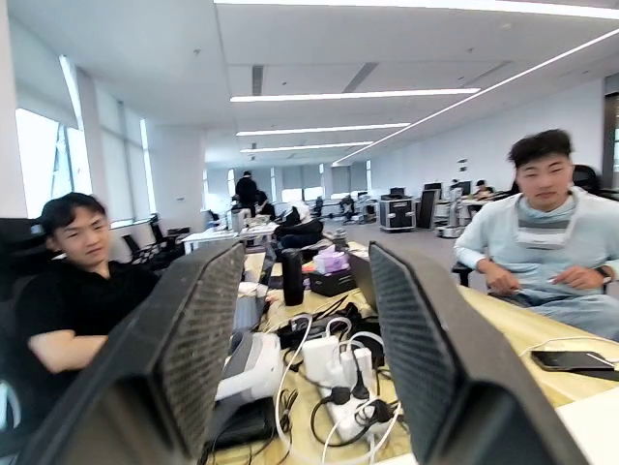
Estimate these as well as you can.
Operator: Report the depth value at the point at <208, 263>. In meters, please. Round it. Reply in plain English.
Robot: The camera is separated from the point at <208, 263> by 0.07 metres.
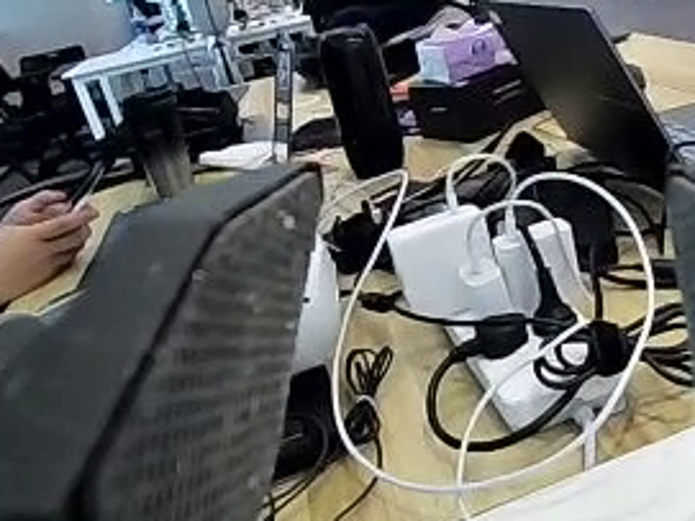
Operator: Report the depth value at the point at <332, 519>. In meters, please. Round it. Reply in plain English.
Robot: The camera is separated from the point at <332, 519> by 0.50 metres.
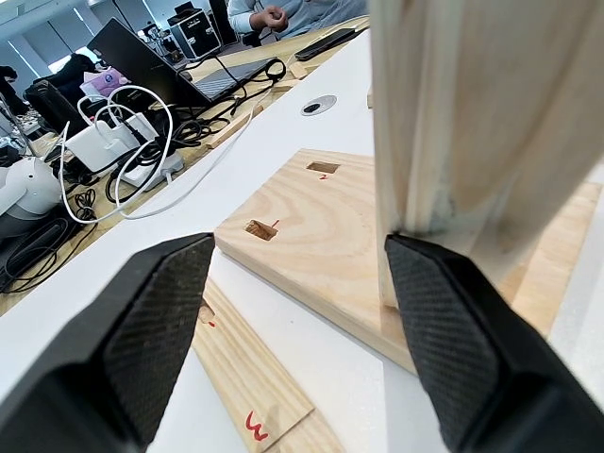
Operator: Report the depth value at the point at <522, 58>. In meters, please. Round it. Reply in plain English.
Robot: The camera is separated from the point at <522, 58> by 0.06 metres.
